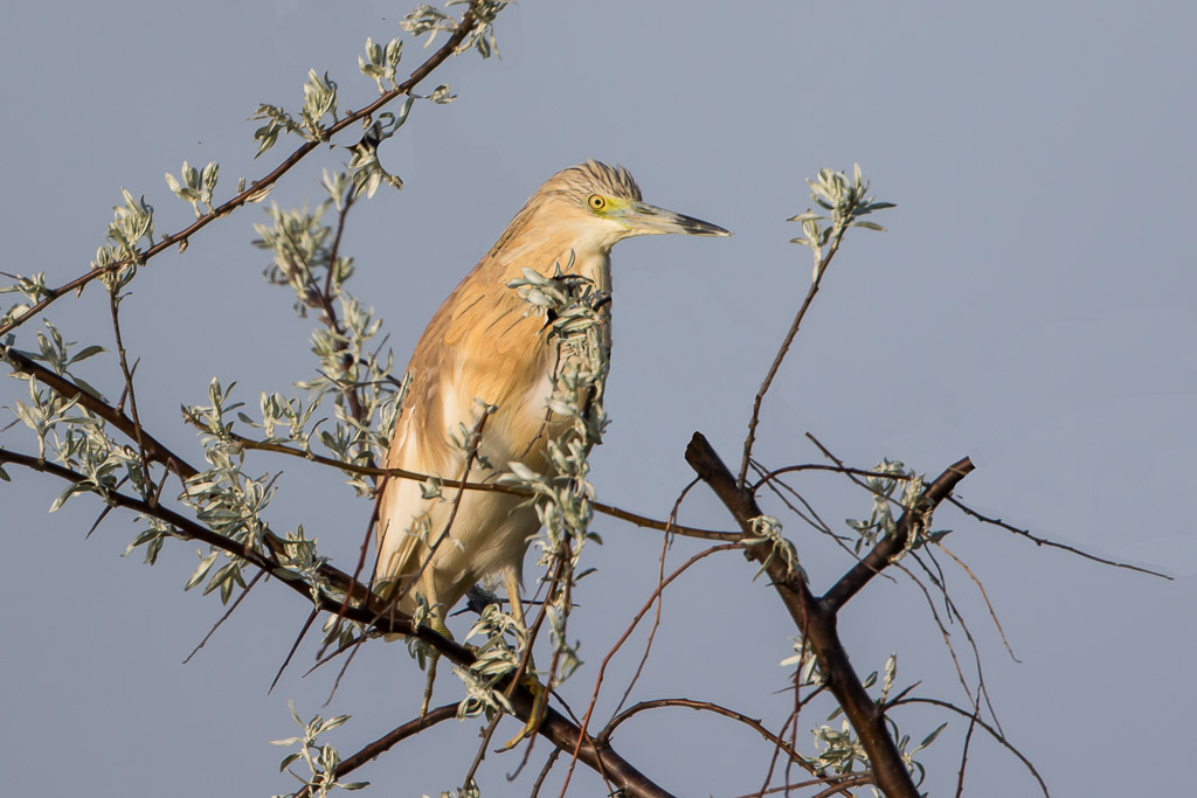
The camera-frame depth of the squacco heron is 999 mm.
